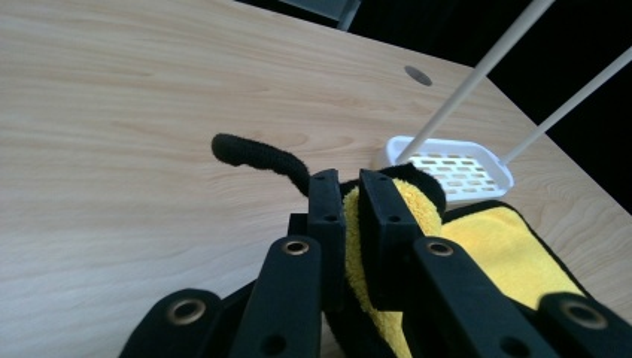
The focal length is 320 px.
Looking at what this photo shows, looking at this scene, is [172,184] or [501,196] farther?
[501,196]

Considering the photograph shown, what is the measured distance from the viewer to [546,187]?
423 millimetres

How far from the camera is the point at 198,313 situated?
5.6 centimetres

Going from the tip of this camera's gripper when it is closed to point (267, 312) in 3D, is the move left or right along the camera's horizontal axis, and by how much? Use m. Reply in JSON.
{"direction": "left", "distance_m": 0.017}

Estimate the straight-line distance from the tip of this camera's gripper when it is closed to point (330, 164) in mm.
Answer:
155

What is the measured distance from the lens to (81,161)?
178 mm

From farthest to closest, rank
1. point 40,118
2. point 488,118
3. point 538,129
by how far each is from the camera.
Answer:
point 488,118, point 538,129, point 40,118

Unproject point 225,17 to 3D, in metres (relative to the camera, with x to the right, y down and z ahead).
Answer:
(-0.101, -0.181, 0.359)

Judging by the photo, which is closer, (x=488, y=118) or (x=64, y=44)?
(x=64, y=44)

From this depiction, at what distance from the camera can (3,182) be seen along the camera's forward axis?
0.509 feet

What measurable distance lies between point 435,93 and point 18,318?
494 mm

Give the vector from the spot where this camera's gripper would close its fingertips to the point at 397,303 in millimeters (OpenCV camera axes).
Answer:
(10, 23, -35)

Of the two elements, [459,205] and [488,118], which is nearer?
[459,205]

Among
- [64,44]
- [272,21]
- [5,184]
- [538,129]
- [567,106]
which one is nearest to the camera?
[5,184]

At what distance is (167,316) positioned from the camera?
5.5 cm

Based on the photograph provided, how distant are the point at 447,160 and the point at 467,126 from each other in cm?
15.0

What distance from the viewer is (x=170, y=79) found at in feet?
0.834

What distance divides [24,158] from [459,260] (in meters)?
0.209

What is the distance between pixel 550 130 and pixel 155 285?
0.753 metres

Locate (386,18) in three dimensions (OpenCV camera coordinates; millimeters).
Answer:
(471, -1076, 2155)

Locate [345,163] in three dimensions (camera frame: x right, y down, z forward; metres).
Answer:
(0.024, -0.014, 0.277)

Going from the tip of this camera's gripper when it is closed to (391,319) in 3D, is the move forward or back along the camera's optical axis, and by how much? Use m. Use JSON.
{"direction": "back", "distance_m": 0.030}

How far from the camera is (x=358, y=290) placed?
0.087 metres

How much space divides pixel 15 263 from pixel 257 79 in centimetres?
22.3

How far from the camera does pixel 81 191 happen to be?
0.551 feet

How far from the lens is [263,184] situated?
0.224 meters

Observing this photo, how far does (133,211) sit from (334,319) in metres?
0.138
